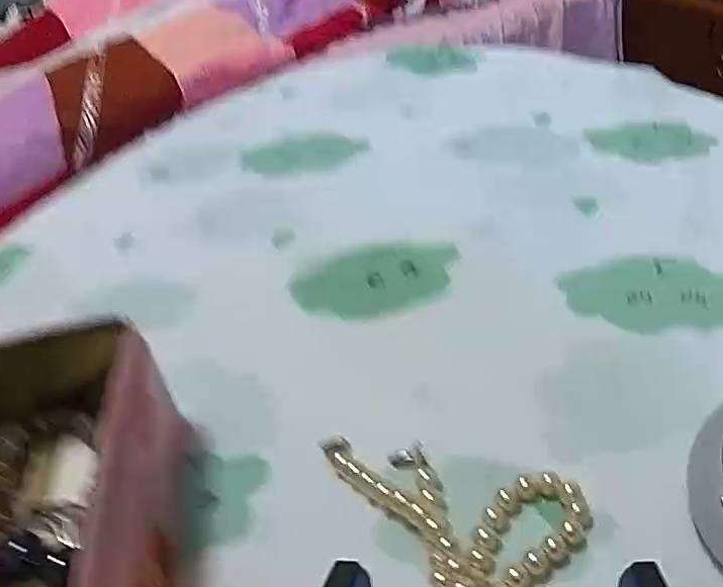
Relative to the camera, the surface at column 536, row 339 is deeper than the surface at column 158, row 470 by 35 millimeters.
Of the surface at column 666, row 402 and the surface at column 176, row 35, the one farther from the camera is the surface at column 176, row 35.
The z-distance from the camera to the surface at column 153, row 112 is 814 millimeters.
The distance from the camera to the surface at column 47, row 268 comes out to 303 millimeters.
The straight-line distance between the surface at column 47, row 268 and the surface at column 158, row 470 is 183 millimeters.
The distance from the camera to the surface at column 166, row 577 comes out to 155 millimeters.
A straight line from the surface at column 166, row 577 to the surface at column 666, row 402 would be 160 millimeters long.
